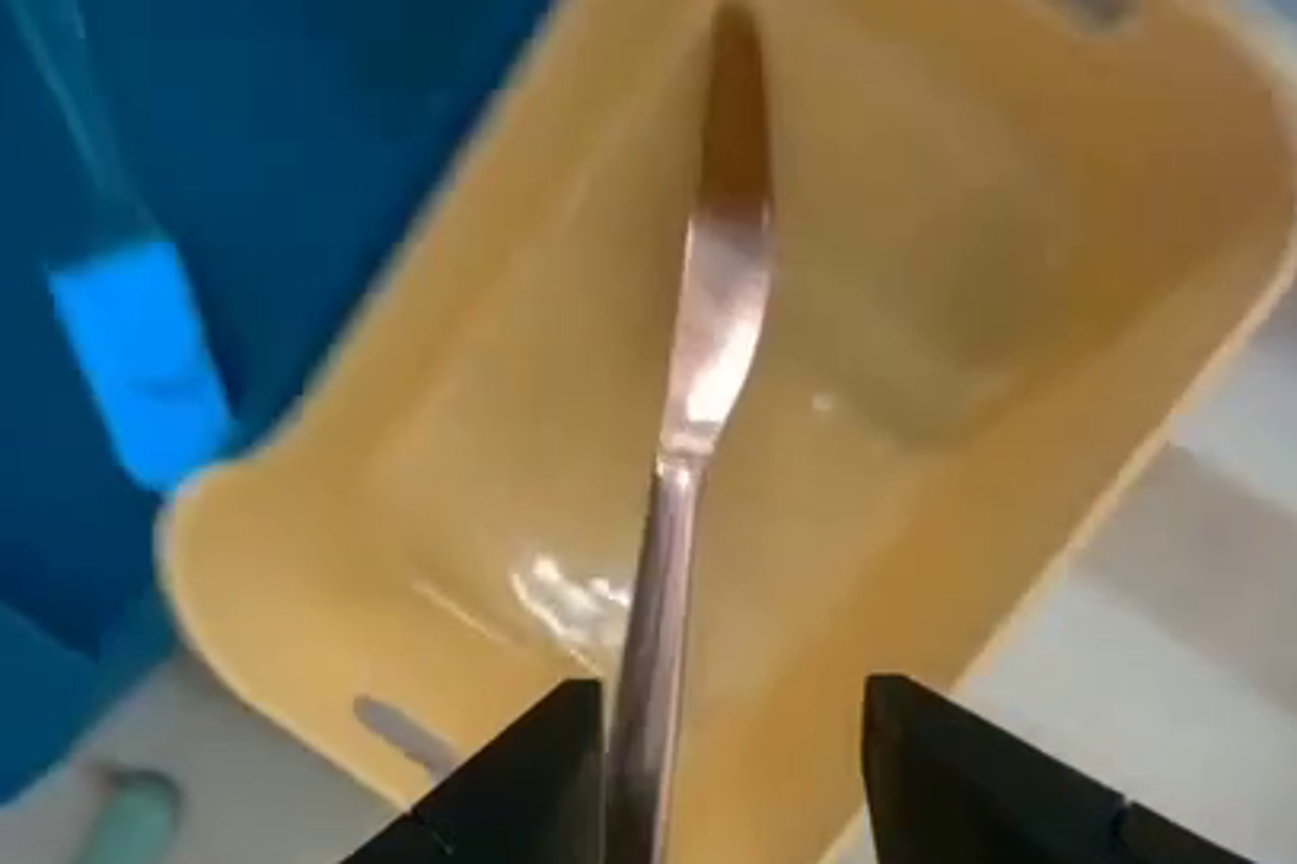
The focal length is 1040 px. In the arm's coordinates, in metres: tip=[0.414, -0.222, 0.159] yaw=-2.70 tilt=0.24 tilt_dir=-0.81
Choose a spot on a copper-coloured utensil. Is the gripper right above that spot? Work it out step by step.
Copper-coloured utensil: pixel (677, 534)
Spot straight below the gripper: (743, 544)
Error right in the image ~ -0.014 m
Error up in the image ~ 0.009 m
Image right, in the arm's axes = (cos(yaw), sin(yaw)) = (cos(-2.70), sin(-2.70)) = (-0.904, -0.427)
Image up, in the arm's axes = (-sin(yaw), cos(yaw)) = (0.427, -0.904)
Move = error right * image right + error up * image up = -0.014 * (-0.904, -0.427) + 0.009 * (0.427, -0.904) = (0.016, -0.002) m
Goal = tip + move = (0.414, -0.222) + (0.016, -0.002) = (0.430, -0.224) m
Distance to move = sqrt(0.016**2 + (-0.002)**2) = 0.016 m
Lined up (within 0.02 m)? 0.016 < 0.02, so yes
